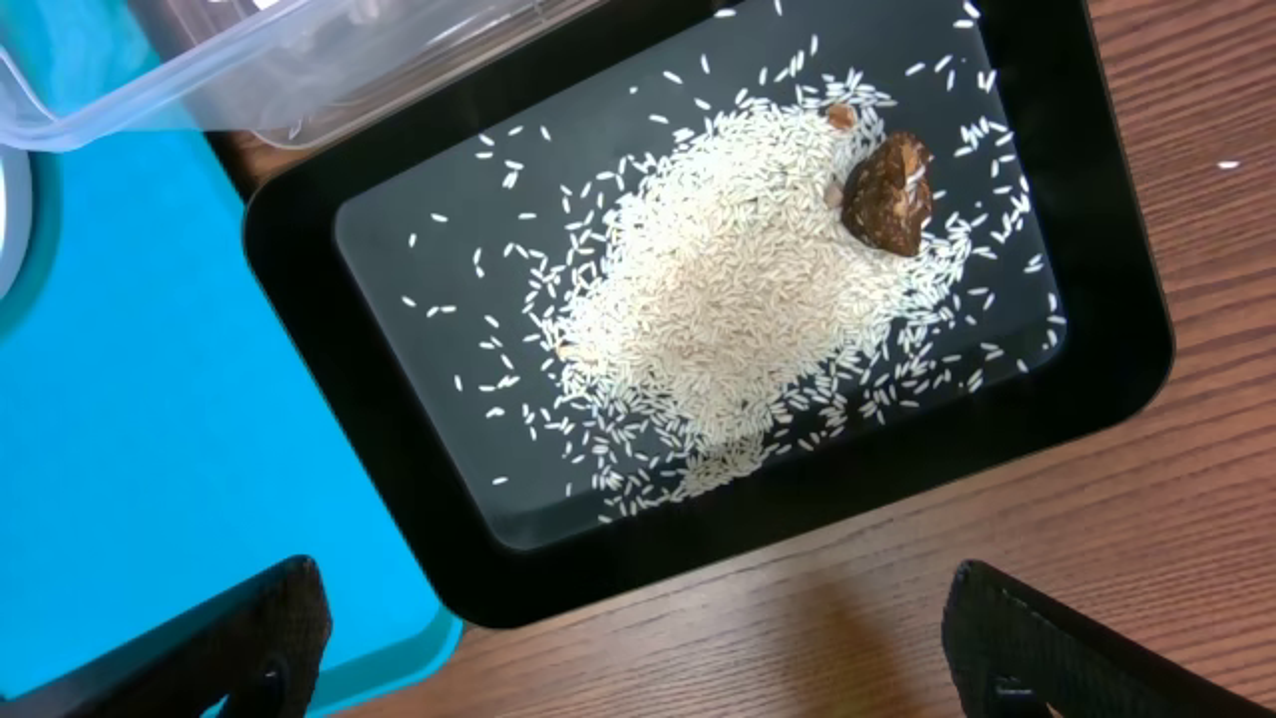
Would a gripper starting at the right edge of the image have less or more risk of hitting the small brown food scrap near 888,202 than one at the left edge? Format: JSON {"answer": "more"}
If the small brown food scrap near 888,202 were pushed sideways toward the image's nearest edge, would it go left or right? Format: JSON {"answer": "right"}
